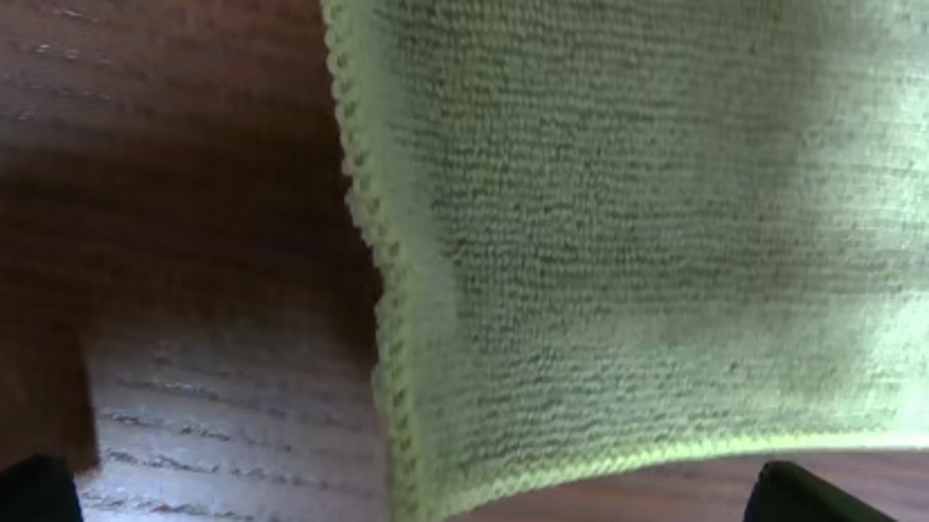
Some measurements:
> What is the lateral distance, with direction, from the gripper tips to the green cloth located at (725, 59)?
5.2 cm right
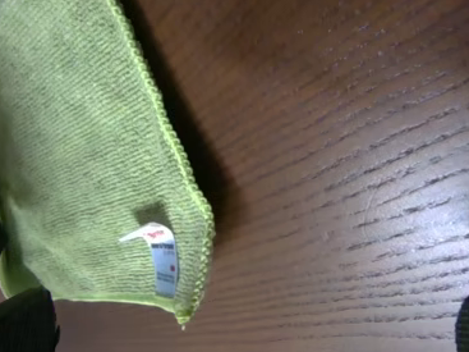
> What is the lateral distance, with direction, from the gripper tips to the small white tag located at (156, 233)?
4.1 cm left
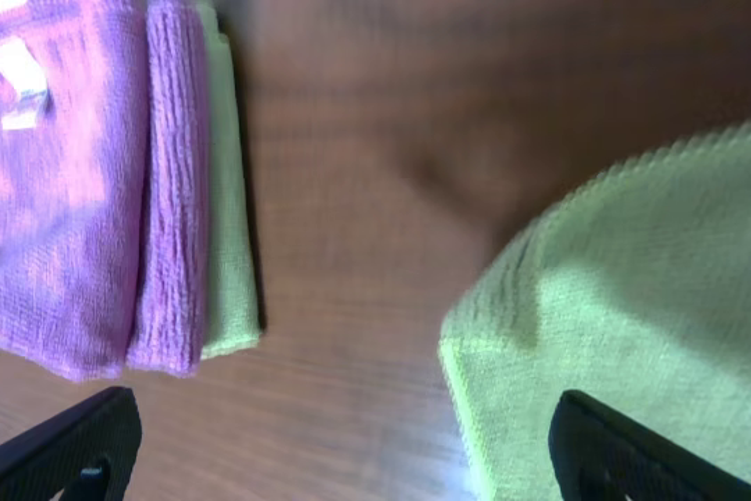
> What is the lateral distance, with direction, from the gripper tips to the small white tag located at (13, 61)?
15.1 cm left
